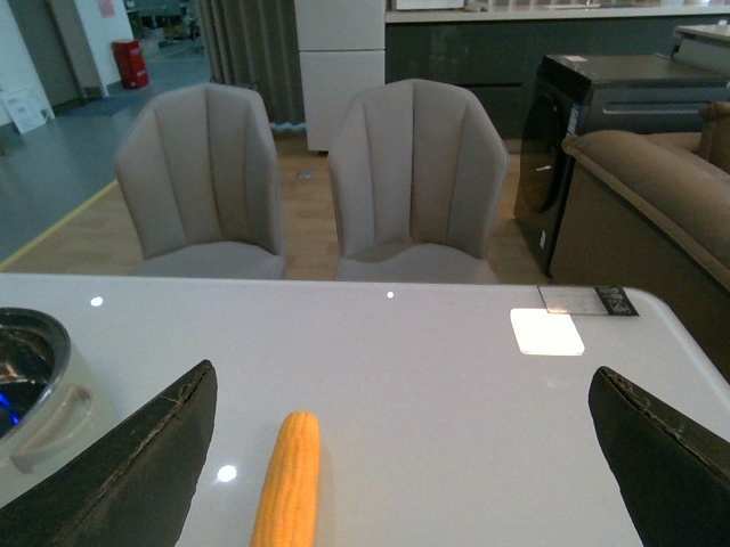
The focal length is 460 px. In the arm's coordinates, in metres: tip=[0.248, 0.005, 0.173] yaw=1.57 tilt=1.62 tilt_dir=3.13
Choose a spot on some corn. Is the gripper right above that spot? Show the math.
Corn: at (285, 523)
Spot straight below the gripper: below the picture
Gap right in the picture ~ -0.078 m
Gap up in the picture ~ 0.150 m
Picture right, in the arm's axes = (cos(yaw), sin(yaw)) = (cos(1.57), sin(1.57)) = (0.001, 1.000)
Picture up, in the arm's axes = (-sin(yaw), cos(yaw)) = (-1.000, 0.001)
Move = gap right * picture right + gap up * picture up = -0.078 * (0.001, 1.000) + 0.150 * (-1.000, 0.001) = (-0.150, -0.078) m
Goal = tip + move = (0.248, 0.005) + (-0.150, -0.078) = (0.098, -0.073) m
Length of the move = sqrt((-0.150)**2 + (-0.078)**2) = 0.169 m
Lined up (within 0.02 m)? 0.169 >= 0.02, so no
